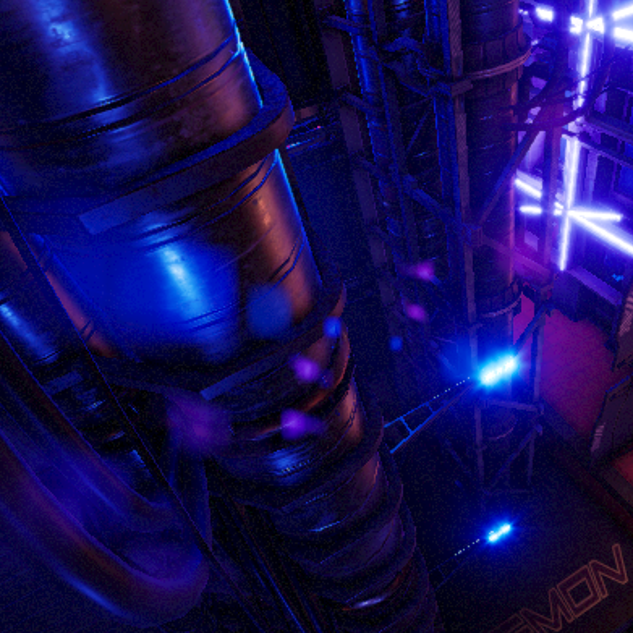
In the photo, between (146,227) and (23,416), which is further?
(146,227)

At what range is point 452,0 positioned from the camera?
6680mm

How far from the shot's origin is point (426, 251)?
12.6 m

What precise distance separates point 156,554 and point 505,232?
26.0 feet

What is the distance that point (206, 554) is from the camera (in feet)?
9.58

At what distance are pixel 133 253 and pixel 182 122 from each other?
33.5 inches

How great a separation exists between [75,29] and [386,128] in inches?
359

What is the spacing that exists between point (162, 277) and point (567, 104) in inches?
600

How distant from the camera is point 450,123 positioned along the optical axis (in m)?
7.84

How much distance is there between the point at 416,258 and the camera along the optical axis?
1200cm

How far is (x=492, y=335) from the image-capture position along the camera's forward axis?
37.8 feet

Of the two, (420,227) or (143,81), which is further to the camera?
(420,227)

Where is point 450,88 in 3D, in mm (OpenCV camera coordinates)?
(1930, -3209, 7286)

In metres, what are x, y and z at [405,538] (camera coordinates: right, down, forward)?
(1.36, 3.35, 7.56)

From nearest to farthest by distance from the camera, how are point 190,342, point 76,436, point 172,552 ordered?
point 76,436 < point 190,342 < point 172,552

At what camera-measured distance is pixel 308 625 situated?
5.07 m

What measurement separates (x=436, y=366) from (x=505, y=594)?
7.34 metres

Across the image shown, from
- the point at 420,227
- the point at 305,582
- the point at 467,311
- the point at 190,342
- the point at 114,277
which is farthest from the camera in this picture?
the point at 420,227

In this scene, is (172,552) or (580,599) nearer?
(172,552)

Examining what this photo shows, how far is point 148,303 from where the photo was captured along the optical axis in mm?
3616

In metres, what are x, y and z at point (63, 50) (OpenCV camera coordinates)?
(-1.14, -1.22, 2.57)

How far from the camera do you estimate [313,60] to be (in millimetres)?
11133

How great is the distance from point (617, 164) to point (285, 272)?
1494cm
